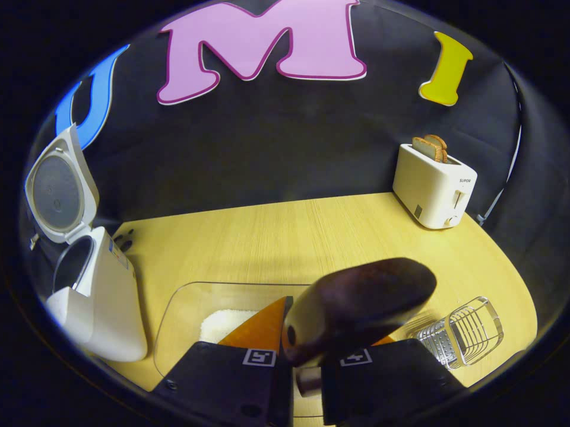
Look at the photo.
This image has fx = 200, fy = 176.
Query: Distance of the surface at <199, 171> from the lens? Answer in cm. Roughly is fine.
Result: 39 centimeters.
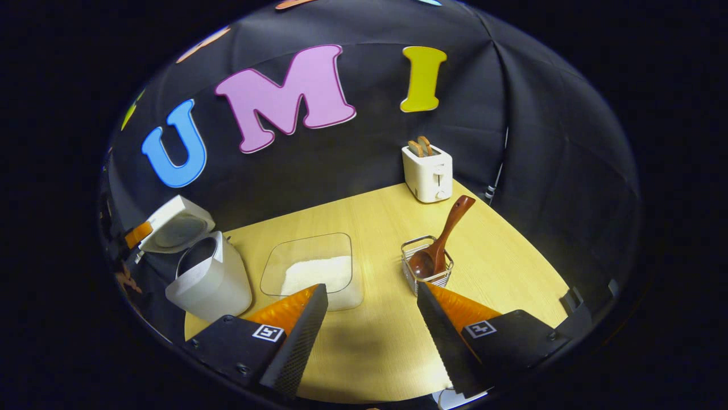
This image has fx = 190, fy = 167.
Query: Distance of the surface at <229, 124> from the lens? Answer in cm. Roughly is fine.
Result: 35 centimeters.
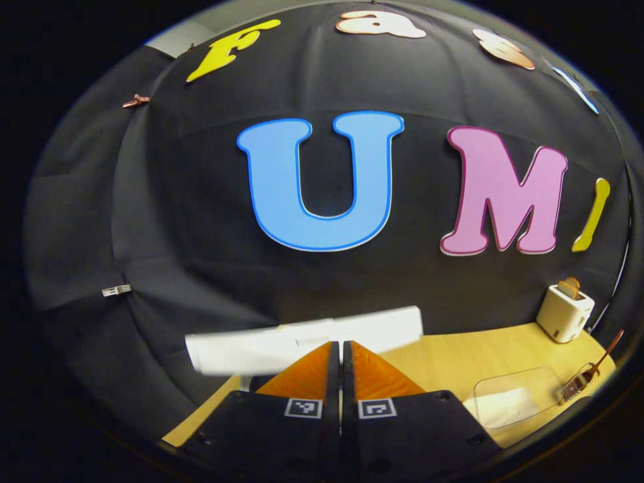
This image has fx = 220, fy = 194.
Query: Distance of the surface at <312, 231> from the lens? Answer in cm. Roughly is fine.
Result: 44 centimeters.
